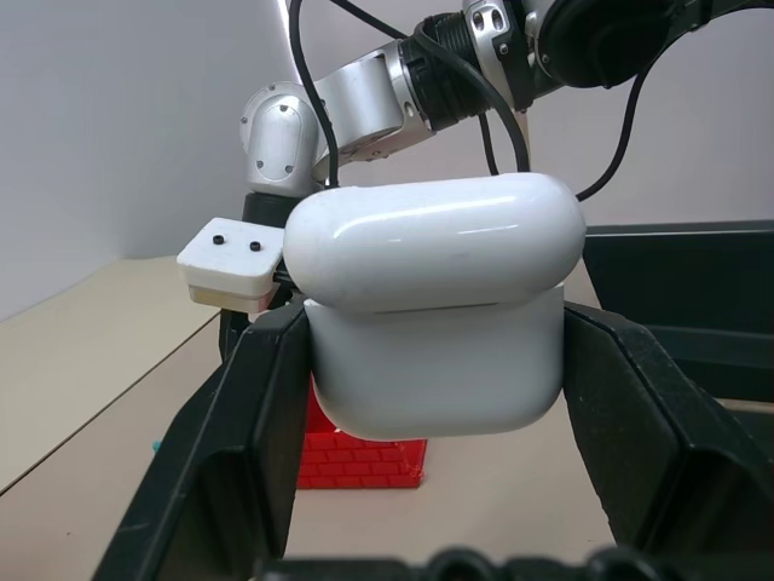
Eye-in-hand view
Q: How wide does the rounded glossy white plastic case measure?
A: The rounded glossy white plastic case has a width of 4.8 cm.
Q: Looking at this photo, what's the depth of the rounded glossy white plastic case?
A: Relative to the camera, the rounded glossy white plastic case sits at a depth of 8.8 cm.
